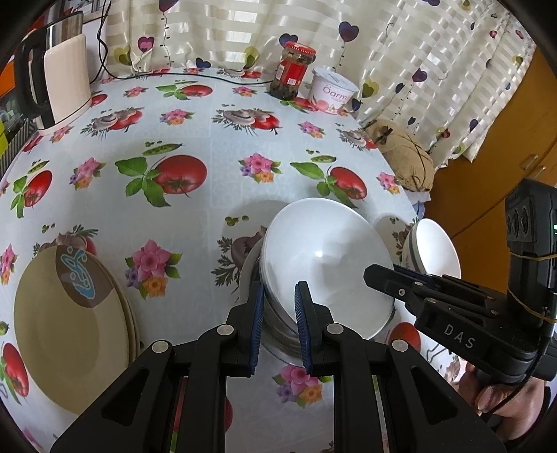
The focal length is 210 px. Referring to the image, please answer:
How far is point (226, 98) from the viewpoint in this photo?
13.81 inches

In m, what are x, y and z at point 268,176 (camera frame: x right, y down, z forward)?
(-0.010, -0.075, 0.272)

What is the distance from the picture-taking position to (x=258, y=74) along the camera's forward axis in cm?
45.6

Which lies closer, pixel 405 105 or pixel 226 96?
pixel 226 96

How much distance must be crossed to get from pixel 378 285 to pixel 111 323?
208 mm

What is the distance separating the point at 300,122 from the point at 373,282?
1.107 feet

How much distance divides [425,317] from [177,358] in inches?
4.64

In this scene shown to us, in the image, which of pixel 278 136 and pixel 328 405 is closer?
pixel 328 405

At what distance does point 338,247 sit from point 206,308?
130mm

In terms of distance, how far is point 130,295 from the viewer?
15.5 cm

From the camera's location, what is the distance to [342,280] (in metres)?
0.18

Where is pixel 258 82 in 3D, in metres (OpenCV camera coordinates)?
(-0.046, -0.371, 0.430)

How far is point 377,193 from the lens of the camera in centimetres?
32.9

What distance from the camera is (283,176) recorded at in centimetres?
27.9

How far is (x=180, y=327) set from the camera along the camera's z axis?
158mm

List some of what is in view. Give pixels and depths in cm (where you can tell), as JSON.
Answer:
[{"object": "table", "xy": [209, 146], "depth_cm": 26.9}, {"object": "white bowl", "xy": [324, 265], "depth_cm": 18.9}, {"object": "steel bowl", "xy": [279, 335]}]

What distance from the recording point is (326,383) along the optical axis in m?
0.17

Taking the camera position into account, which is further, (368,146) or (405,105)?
(405,105)
